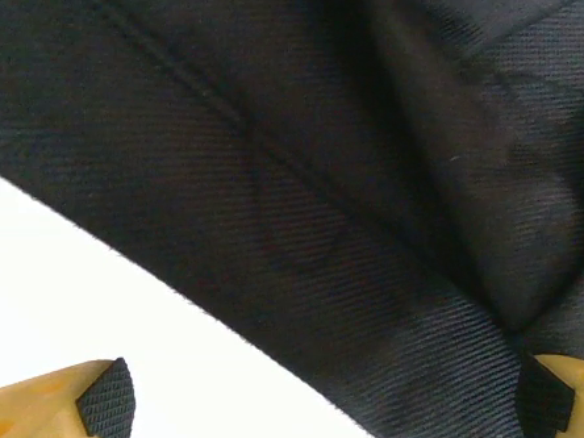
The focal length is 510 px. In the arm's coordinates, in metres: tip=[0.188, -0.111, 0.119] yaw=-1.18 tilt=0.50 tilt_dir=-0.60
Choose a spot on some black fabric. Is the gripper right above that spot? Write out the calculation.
Black fabric: pixel (408, 122)
Going straight down, the gripper lands at: (327, 380)
Gap right in the picture: about 0.015 m
Gap up in the picture: about 0.046 m
Picture right, in the arm's axes = (cos(yaw), sin(yaw)) = (cos(-1.18), sin(-1.18)) = (0.381, -0.925)
Picture up, in the arm's axes = (-sin(yaw), cos(yaw)) = (0.925, 0.381)
Move = gap right * picture right + gap up * picture up = 0.015 * (0.381, -0.925) + 0.046 * (0.925, 0.381) = (0.048, 0.004) m
New position = tip + move = (0.188, -0.111) + (0.048, 0.004) = (0.236, -0.107) m
Distance to move = sqrt(0.048^2 + 0.004^2) = 0.048 m
Lined up (within 0.02 m)? 0.048 >= 0.02, so no
